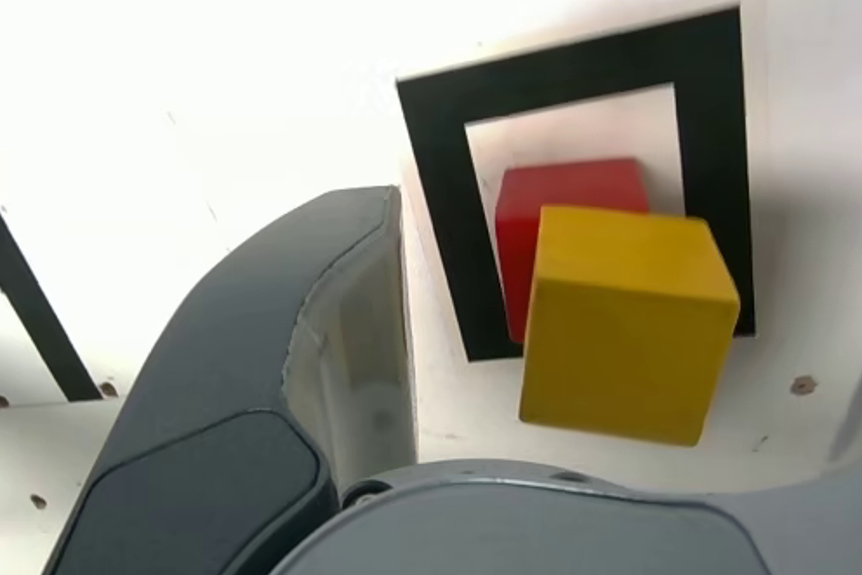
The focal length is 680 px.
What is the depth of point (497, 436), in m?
0.27
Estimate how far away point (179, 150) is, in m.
0.24
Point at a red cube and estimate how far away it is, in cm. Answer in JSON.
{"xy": [603, 185], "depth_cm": 19.0}
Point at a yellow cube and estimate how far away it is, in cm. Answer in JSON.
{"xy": [635, 297], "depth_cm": 14.1}
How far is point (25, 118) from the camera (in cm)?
24.5
